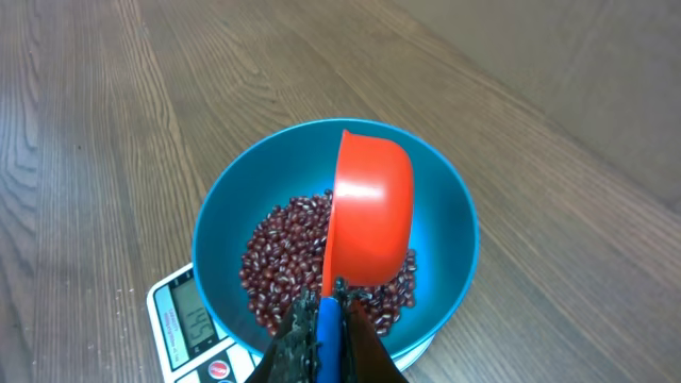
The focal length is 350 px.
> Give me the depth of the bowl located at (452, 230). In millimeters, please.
Around 217mm.
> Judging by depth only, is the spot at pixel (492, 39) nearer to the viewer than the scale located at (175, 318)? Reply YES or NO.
NO
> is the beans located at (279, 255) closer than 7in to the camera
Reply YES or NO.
NO
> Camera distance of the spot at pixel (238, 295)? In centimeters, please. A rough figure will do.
About 22cm from the camera.
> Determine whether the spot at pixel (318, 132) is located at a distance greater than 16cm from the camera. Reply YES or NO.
YES
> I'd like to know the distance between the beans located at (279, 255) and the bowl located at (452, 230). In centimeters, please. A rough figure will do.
Around 12cm, point to point.
